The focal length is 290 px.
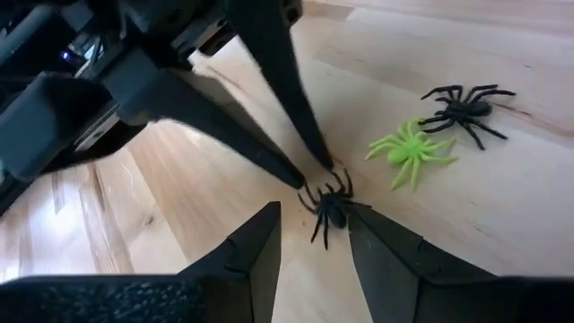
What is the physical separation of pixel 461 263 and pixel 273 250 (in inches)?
1.84

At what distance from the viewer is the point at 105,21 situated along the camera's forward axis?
94 millimetres

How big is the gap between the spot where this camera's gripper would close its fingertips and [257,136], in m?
0.04

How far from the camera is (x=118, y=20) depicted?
95 millimetres

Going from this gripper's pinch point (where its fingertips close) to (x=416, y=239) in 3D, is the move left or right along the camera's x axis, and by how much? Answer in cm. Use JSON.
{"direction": "right", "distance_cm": 2.3}

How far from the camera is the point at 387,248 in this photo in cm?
7.2

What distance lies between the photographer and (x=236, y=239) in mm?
74

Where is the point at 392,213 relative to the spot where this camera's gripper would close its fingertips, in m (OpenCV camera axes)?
(0.030, 0.001, 0.004)

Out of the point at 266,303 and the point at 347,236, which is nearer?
the point at 266,303

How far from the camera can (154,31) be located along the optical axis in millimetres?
100

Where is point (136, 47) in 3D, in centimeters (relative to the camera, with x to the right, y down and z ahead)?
(-5.3, -4.0, 9.9)

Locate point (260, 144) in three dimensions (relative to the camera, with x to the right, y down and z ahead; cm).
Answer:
(-1.1, -0.8, 11.5)

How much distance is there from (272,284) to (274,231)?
0.01 meters

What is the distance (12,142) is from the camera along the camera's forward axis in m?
0.09

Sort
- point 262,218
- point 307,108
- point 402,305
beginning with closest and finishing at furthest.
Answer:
point 402,305 → point 262,218 → point 307,108

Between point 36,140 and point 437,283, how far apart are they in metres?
0.12

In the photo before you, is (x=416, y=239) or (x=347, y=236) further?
(x=347, y=236)

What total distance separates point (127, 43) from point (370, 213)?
0.10 m

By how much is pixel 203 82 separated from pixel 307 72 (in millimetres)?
76

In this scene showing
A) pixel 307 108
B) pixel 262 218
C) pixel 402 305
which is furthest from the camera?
pixel 307 108

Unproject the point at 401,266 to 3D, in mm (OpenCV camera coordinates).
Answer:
(26, 24, 66)

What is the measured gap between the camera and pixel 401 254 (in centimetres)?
6.8

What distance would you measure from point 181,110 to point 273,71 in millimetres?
36

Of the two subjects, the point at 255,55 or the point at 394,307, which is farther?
the point at 255,55

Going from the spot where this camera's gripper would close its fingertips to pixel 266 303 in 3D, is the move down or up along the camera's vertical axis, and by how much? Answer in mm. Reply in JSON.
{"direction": "down", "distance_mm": 18}

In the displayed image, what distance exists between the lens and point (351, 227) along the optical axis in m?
0.10

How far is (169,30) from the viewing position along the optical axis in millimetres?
105
